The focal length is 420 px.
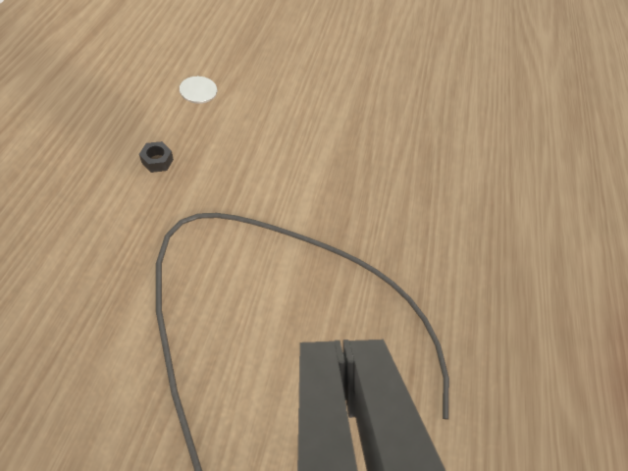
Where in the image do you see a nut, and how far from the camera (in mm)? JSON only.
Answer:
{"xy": [154, 151], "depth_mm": 253}

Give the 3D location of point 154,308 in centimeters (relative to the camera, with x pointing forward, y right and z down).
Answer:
(21.0, -8.0, 3.7)

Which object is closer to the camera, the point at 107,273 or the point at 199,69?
the point at 107,273

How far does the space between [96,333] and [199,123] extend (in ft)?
0.474

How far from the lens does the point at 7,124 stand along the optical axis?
0.252m

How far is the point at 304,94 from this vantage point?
0.303 meters

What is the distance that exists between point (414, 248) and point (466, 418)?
0.095 m

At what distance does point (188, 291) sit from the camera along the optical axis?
217 millimetres

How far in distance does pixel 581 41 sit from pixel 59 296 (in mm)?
472

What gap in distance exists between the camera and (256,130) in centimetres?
27.9

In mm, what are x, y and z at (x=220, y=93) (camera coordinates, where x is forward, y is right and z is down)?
(291, -65, -98)

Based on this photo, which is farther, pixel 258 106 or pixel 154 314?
pixel 258 106

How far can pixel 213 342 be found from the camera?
0.205 m

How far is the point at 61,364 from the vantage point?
19.1cm

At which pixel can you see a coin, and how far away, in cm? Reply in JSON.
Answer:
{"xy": [198, 89], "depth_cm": 28.7}

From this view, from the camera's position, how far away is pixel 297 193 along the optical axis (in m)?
0.258

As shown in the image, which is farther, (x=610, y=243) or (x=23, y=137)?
(x=610, y=243)

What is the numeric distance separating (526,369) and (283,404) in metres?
0.131

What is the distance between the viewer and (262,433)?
0.189m
